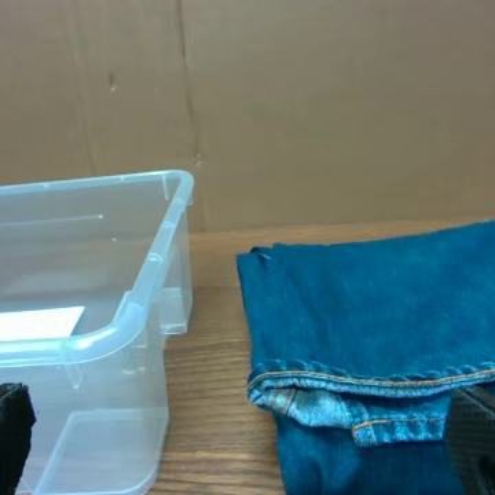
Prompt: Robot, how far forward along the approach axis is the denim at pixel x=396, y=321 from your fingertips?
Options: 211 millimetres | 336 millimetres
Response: 211 millimetres

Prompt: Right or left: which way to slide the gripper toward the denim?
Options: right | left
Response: right

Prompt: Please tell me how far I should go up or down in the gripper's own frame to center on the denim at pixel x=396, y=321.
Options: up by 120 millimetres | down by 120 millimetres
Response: down by 120 millimetres

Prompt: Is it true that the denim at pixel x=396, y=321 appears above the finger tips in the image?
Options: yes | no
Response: yes

